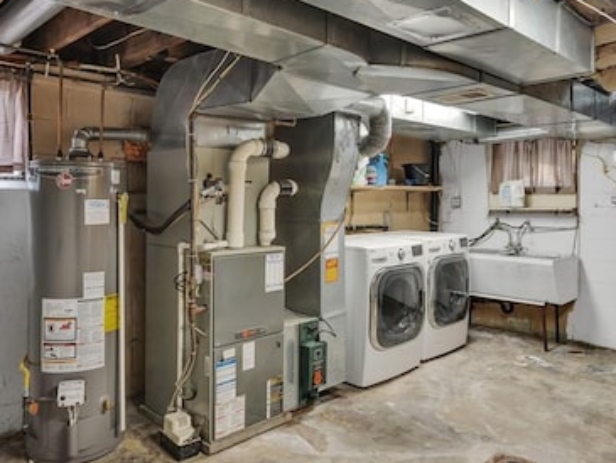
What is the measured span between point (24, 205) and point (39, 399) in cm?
110

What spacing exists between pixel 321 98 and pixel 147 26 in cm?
118

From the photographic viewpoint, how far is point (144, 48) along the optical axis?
2959 millimetres

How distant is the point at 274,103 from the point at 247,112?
1.03 ft

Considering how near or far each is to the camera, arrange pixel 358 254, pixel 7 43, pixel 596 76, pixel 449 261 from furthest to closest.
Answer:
pixel 449 261 > pixel 358 254 > pixel 596 76 > pixel 7 43

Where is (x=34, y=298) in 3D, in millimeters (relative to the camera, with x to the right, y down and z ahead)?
(-1443, 347, 2811)

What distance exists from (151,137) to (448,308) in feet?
9.43

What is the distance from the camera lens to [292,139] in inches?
146

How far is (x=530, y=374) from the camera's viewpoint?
4177 millimetres

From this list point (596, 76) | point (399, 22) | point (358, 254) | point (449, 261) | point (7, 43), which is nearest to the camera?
point (399, 22)

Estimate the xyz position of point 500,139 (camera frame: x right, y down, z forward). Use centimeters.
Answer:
(190, -91, 504)

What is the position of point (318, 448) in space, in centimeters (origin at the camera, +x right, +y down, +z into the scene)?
(6, 121, 298)

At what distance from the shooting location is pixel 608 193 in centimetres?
482

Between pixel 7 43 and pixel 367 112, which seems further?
pixel 367 112

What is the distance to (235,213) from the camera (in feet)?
10.4

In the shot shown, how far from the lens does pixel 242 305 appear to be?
3062mm

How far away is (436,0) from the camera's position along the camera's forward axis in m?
1.63

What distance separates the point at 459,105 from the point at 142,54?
6.55ft

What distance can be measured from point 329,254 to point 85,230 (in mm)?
1632

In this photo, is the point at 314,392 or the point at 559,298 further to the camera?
the point at 559,298

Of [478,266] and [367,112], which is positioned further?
[478,266]

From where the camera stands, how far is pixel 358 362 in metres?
3.86

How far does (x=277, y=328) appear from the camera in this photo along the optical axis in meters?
3.25
